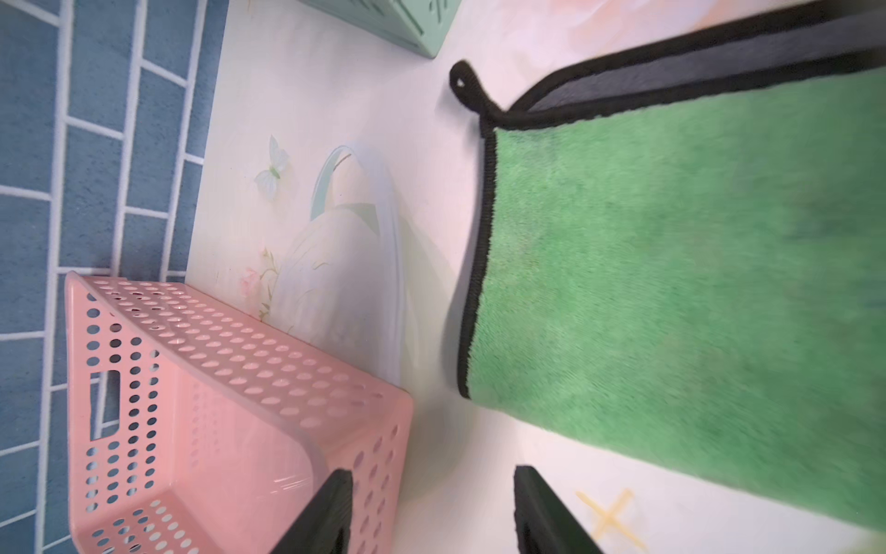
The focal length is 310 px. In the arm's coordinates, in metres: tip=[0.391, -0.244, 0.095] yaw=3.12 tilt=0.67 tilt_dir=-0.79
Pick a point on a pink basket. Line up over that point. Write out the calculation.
Pink basket: at (213, 418)
Spot straight below the gripper: (507, 389)
Offset right in the picture ≈ -0.298 m
Offset up in the picture ≈ -0.075 m
Picture right, in the arm's axes = (cos(yaw), sin(yaw)) = (cos(3.12), sin(3.12)) = (-1.000, 0.022)
Picture up, in the arm's axes = (-sin(yaw), cos(yaw)) = (-0.022, -1.000)
Move = offset right × picture right + offset up × picture up = -0.298 × (-1.000, 0.022) + (-0.075) × (-0.022, -1.000) = (0.300, 0.068) m
Target = tip + move = (0.391, -0.244) + (0.300, 0.068) = (0.691, -0.176) m
Distance to move = √(0.300² + 0.068²) = 0.308 m
Already lined up (within 0.02 m)? 0.308 ≥ 0.02, so no
